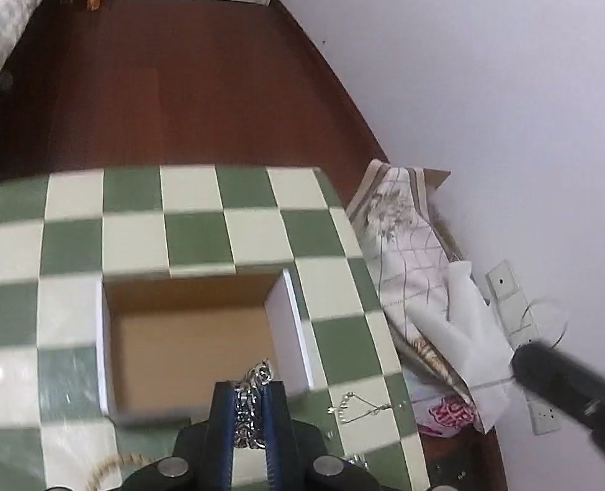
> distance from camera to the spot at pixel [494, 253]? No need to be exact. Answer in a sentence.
In this image, the depth of the spot at pixel [494, 253] is roughly 92 cm.
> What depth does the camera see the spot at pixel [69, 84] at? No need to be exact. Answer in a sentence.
From the lens, the spot at pixel [69, 84] is about 115 cm away.
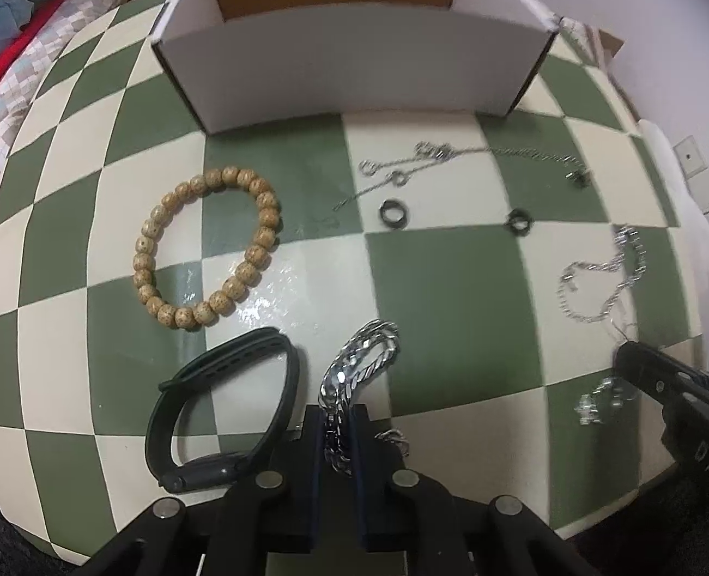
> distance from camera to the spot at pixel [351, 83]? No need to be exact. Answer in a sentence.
In this image, the depth of the spot at pixel [351, 83] is roughly 14 cm.
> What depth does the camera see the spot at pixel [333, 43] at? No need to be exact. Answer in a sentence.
From the lens, the spot at pixel [333, 43] is about 12 cm away.
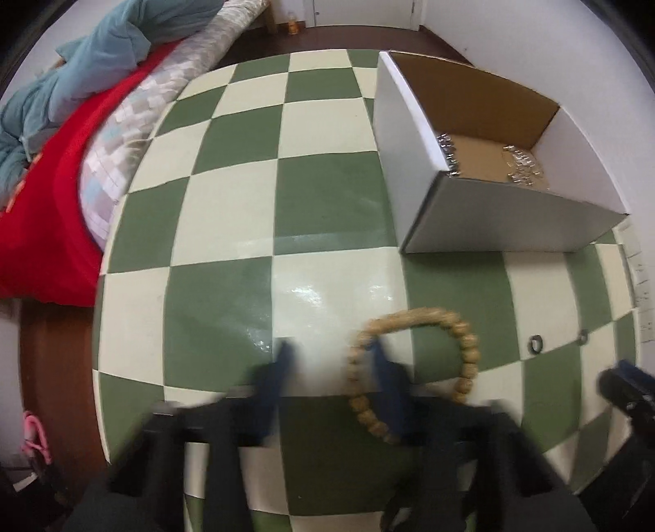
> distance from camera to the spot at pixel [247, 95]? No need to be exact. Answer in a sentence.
In this image, the depth of the spot at pixel [247, 95] is roughly 21 cm.
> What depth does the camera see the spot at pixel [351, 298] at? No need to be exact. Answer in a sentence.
From the lens, the spot at pixel [351, 298] is about 14 cm away.
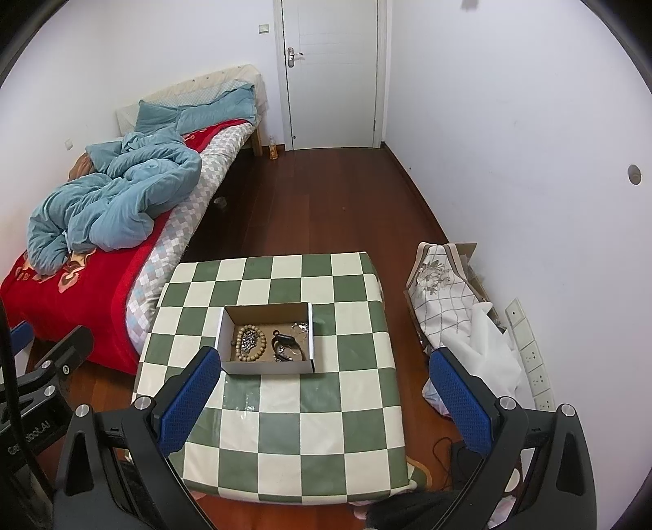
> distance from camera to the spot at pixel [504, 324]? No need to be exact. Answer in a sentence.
In this image, the depth of the spot at pixel [504, 324] is roughly 76 cm.
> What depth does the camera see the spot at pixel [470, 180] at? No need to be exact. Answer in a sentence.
From the lens, the spot at pixel [470, 180] is about 94 cm away.
